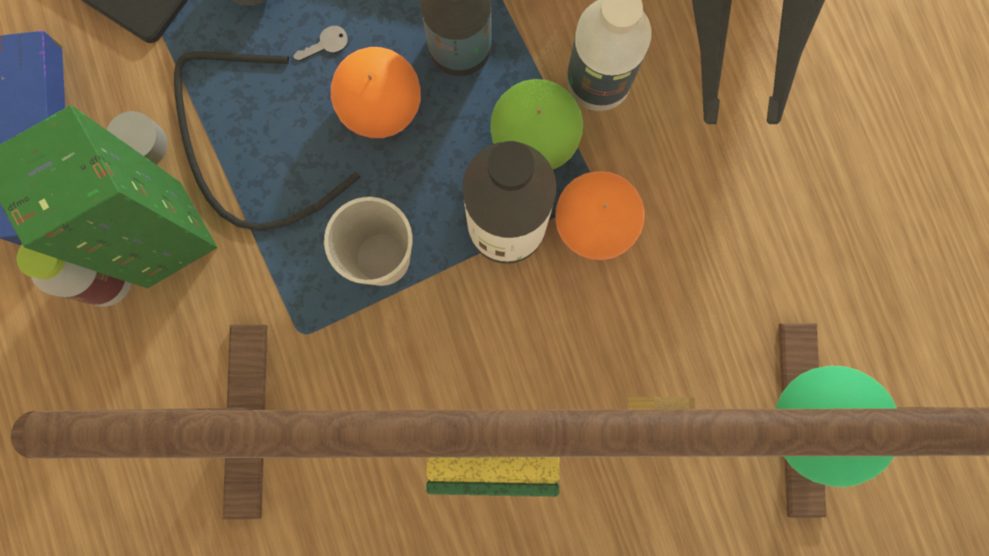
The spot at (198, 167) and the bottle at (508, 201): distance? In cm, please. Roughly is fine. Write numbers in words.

thirty-three centimetres

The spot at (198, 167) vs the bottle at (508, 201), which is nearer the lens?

the bottle at (508, 201)

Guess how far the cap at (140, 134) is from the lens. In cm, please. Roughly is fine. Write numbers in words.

seventy-eight centimetres

